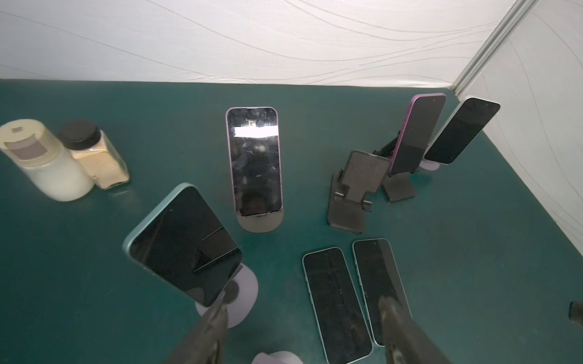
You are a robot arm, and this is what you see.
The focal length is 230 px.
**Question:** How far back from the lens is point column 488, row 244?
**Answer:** 447 mm

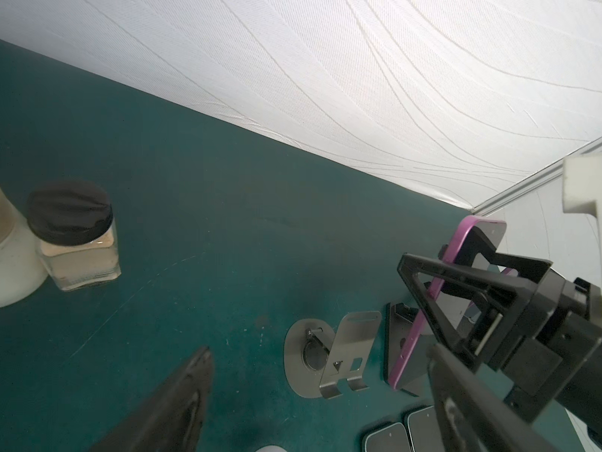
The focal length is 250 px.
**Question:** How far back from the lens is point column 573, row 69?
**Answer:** 397 mm

